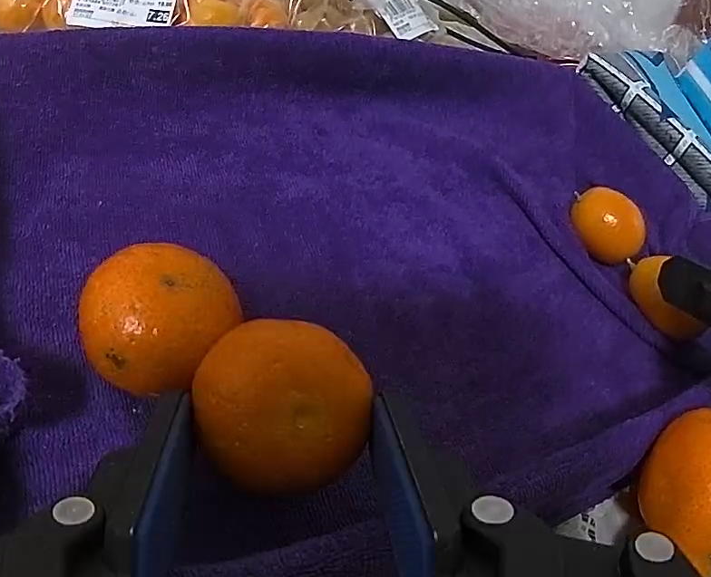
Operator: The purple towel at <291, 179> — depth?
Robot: 21.0 cm.
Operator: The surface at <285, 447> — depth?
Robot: 10.6 cm.
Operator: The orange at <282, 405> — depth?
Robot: 10.7 cm.
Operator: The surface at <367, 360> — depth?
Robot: 16.8 cm.
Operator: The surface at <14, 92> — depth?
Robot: 17.2 cm.
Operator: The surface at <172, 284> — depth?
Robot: 12.7 cm.
